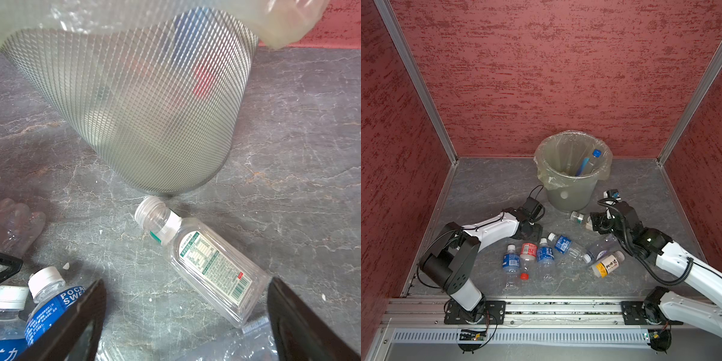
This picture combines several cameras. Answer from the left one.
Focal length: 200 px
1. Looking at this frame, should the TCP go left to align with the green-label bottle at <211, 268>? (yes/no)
No
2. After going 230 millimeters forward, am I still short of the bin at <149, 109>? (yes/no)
No
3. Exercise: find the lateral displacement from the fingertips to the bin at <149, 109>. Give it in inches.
Left: 1.0 inches
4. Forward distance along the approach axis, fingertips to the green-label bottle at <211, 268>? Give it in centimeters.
8.1 centimeters
